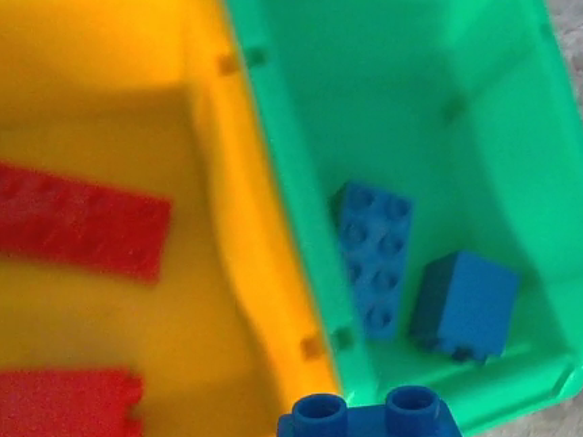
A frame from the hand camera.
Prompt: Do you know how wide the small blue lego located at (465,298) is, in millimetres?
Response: That'd be about 42 millimetres.

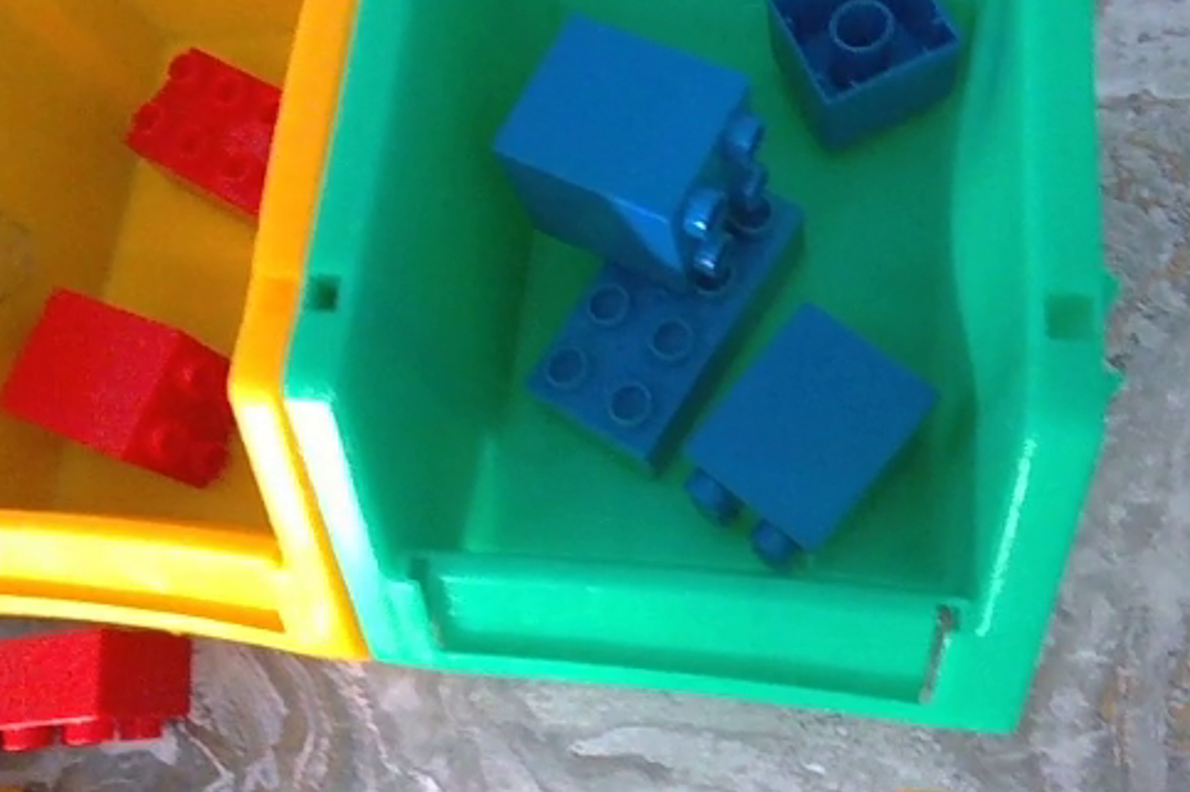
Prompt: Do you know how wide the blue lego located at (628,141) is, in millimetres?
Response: That'd be about 55 millimetres.

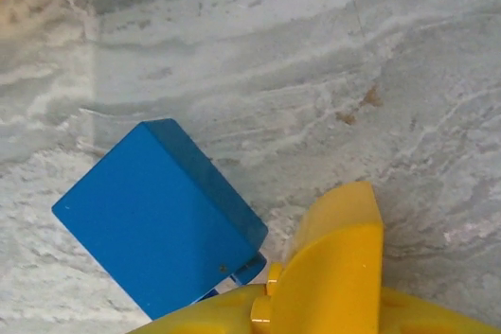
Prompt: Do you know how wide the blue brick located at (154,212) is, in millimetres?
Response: That'd be about 38 millimetres.

